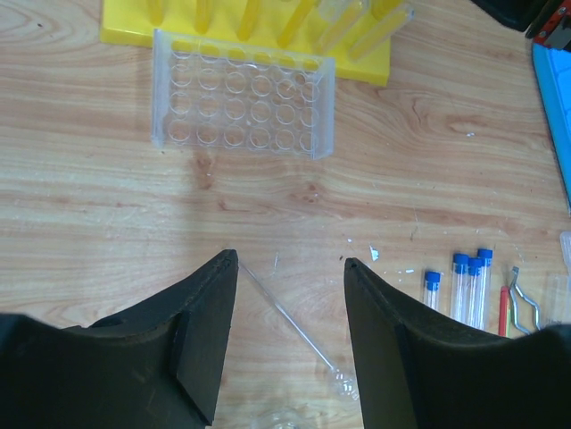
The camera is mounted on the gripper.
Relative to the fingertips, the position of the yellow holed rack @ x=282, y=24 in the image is higher.
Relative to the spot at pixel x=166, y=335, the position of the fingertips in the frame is higher.
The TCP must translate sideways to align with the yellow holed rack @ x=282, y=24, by 11 mm to the left.
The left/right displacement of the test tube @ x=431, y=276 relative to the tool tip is 132 mm to the right.
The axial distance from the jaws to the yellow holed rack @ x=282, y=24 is 216 mm.
